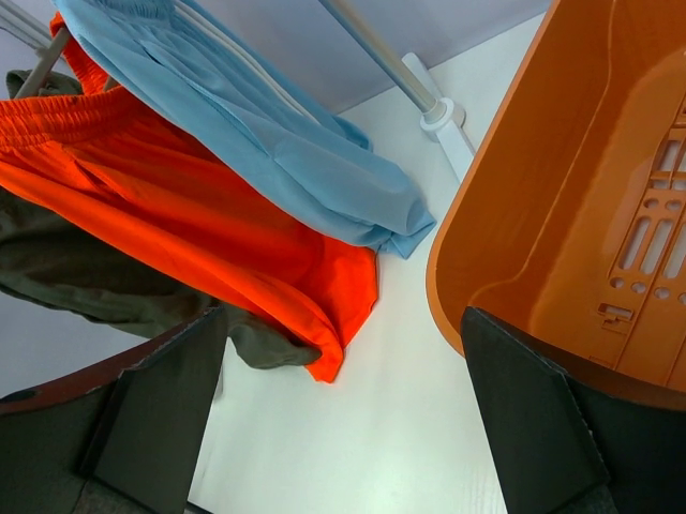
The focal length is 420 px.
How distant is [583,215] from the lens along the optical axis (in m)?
0.384

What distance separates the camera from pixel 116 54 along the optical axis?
11.79 inches

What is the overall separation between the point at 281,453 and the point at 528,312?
355mm

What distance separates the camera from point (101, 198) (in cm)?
40.5

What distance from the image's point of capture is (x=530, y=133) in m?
0.325

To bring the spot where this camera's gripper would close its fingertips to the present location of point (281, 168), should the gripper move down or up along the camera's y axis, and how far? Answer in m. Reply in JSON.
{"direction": "up", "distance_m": 0.105}

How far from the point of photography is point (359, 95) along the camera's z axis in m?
0.811

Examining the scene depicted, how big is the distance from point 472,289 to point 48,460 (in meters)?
0.283

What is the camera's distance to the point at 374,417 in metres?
0.464

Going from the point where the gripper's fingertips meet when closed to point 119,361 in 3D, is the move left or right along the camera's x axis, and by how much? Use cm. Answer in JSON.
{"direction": "left", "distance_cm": 5.0}

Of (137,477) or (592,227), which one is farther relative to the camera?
(592,227)

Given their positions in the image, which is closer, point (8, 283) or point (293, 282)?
point (8, 283)

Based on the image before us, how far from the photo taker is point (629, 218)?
360 millimetres

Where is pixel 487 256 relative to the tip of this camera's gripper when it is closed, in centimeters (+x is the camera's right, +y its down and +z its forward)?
(10.9, -2.3, 17.2)

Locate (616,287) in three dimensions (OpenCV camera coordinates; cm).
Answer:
(22.5, 2.2, 34.8)

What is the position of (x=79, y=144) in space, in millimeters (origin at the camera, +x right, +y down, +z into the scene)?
(-265, -117, 411)

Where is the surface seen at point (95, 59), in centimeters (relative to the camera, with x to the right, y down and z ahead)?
(-18.5, -14.9, 30.5)

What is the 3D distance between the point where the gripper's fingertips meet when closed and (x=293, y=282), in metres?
0.431

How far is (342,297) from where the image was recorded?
22.51 inches

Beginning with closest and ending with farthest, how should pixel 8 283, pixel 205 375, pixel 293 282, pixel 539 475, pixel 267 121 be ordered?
pixel 539 475 < pixel 205 375 < pixel 267 121 < pixel 8 283 < pixel 293 282

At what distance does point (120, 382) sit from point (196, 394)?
0.041m

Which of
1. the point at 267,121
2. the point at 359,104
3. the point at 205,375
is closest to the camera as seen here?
the point at 205,375

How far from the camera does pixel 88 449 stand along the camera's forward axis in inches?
2.79

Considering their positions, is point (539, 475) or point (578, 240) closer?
point (539, 475)

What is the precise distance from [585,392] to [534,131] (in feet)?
0.992

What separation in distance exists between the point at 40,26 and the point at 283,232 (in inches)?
26.39

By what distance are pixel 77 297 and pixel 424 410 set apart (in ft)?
1.240
